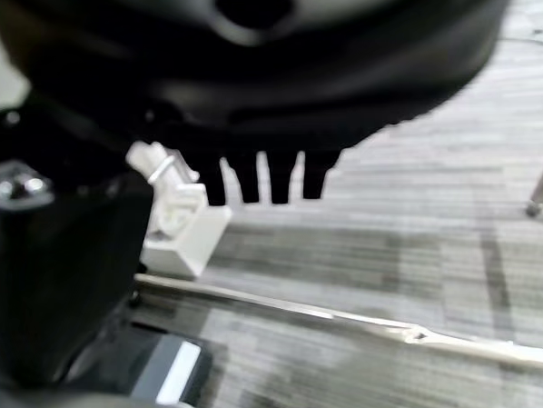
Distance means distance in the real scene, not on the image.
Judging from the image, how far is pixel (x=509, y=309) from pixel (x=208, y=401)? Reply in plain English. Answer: It's about 58.3 cm.
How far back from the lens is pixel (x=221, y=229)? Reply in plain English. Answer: About 81.6 cm.
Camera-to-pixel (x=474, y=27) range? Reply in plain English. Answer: Estimated at 4.3 cm.
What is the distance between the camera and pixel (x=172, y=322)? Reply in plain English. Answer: Around 68.2 cm.
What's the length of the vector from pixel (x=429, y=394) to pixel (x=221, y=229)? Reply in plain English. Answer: Estimated: 59.9 cm.
